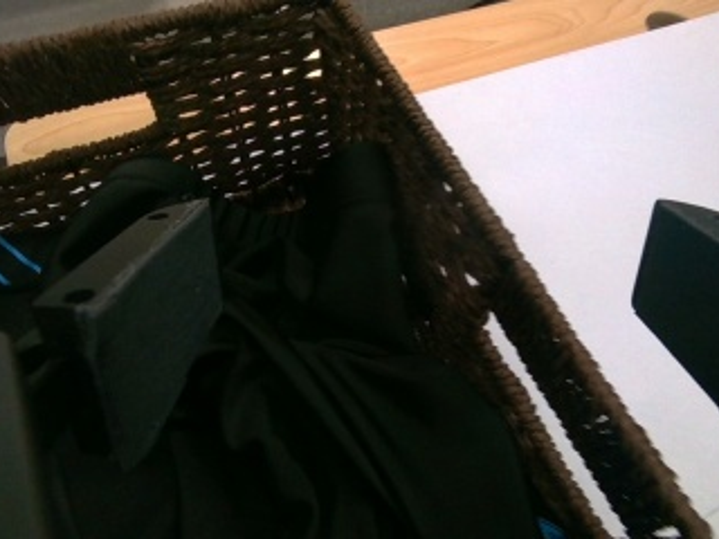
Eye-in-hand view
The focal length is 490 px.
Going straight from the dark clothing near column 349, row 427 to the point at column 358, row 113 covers 13.5 centimetres.
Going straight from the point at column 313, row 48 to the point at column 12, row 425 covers 20.9 centimetres.
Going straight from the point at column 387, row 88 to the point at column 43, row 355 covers 14.8 centimetres.
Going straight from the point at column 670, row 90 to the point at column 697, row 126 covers 3.7 centimetres.
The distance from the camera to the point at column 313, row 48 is 22.4 centimetres.
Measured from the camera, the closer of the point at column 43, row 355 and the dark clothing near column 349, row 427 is the point at column 43, row 355.
